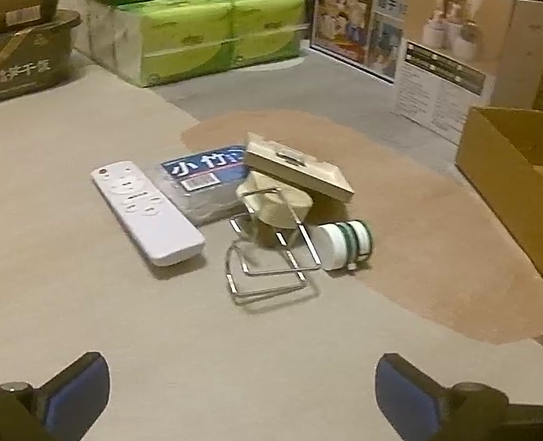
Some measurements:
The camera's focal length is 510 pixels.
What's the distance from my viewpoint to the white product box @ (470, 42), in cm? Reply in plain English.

The white product box @ (470, 42) sits 48.8 centimeters from the camera.

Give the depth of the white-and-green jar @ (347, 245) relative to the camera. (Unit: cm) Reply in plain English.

The distance between the lens and the white-and-green jar @ (347, 245) is 34.3 centimeters.

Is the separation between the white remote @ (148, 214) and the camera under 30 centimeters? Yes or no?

No

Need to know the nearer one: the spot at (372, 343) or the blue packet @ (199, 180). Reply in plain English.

Between the blue packet @ (199, 180) and the spot at (372, 343), the nearer to the camera turns out to be the spot at (372, 343).

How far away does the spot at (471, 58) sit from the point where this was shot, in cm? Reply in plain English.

The spot at (471, 58) sits 49.3 centimeters from the camera.

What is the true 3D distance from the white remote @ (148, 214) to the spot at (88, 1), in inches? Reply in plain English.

In the real scene, the white remote @ (148, 214) and the spot at (88, 1) are separated by 16.3 inches, point to point.

